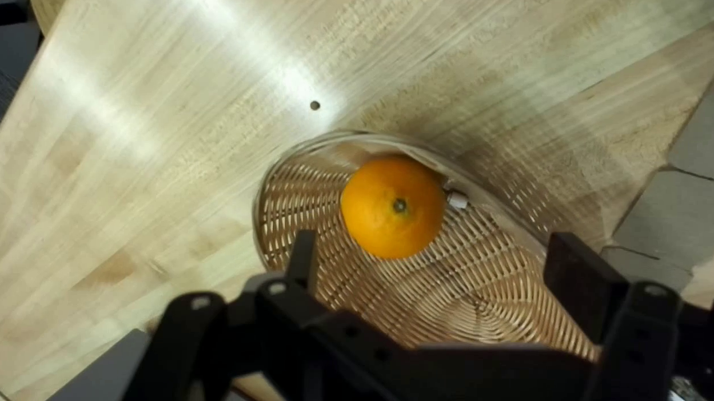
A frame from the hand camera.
The Euclidean distance from the spot at pixel (439,199) to the basket located at (446,292) measures 3.4 in.
The Euclidean distance from the spot at pixel (14,339) to the orange located at (394,206) measures 27.7 in.
The Euclidean distance from the spot at pixel (31,183) to the spot at pixel (558,268) measures 18.5 in.
The Euclidean distance from the spot at pixel (599,274) to the spot at pixel (569,66) measures 4.7 in.
Comparing how far the basket located at (446,292) and the spot at pixel (439,199) are from the camera, the nearer is the spot at pixel (439,199).
Of the orange located at (394,206) and the spot at pixel (14,339), the one sitting further away is the spot at pixel (14,339).
